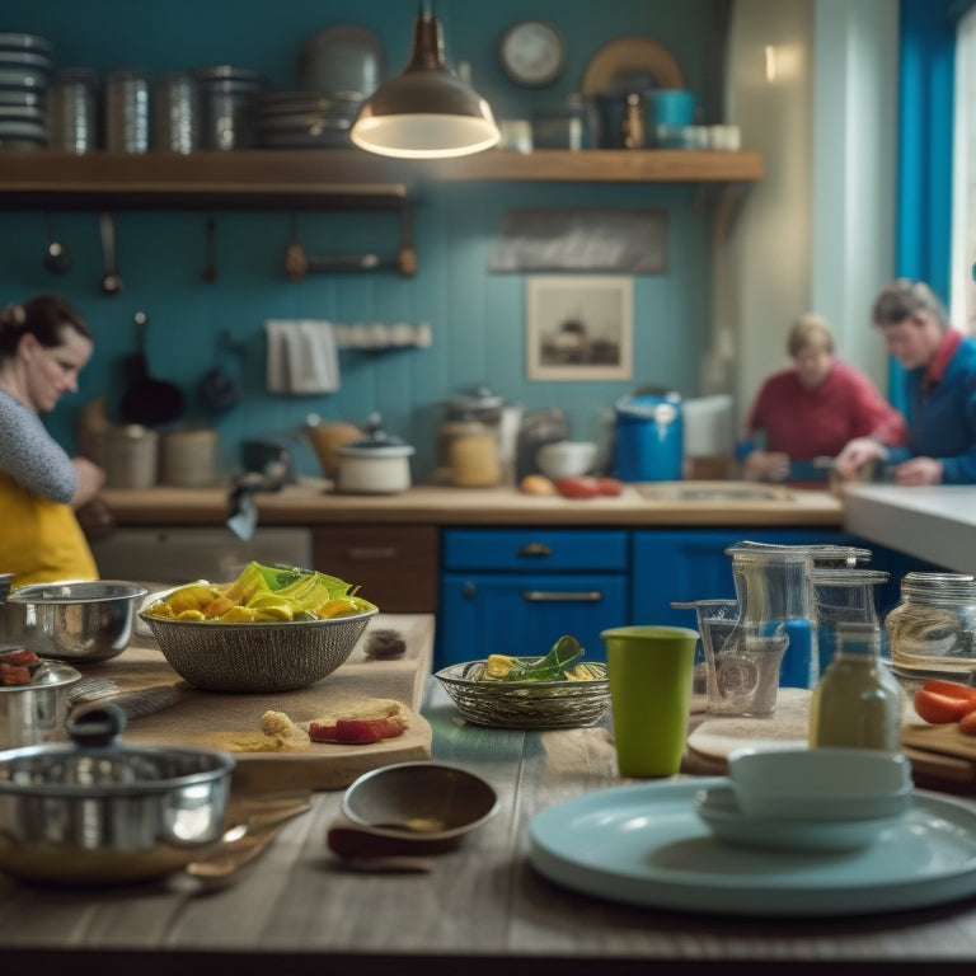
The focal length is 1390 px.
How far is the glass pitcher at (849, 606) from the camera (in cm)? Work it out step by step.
Endpoints: (821, 569), (821, 676)
True size ~ 12.1 cm
Size in the image = 676 - 569 = 107 px
Depth = focal length * true size / size in the image = 1390 * 12.1 / 107 = 157.2 cm
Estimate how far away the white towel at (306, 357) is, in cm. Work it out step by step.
Endpoints: (302, 319), (302, 395)
True size ~ 25.8 cm
Size in the image = 395 - 319 = 76 px
Depth = focal length * true size / size in the image = 1390 * 25.8 / 76 = 471.9 cm
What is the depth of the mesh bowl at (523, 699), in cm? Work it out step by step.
Endpoints: (447, 695), (610, 698)
True size ~ 17.9 cm
Size in the image = sqrt((610 - 447)**2 + (698 - 695)**2) = 163 px
Depth = focal length * true size / size in the image = 1390 * 17.9 / 163 = 152.6 cm
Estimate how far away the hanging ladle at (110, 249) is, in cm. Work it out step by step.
Endpoints: (109, 212), (111, 296)
True size ~ 28.7 cm
Size in the image = sqrt((111 - 109)**2 + (296 - 212)**2) = 84 px
Depth = focal length * true size / size in the image = 1390 * 28.7 / 84 = 474.9 cm
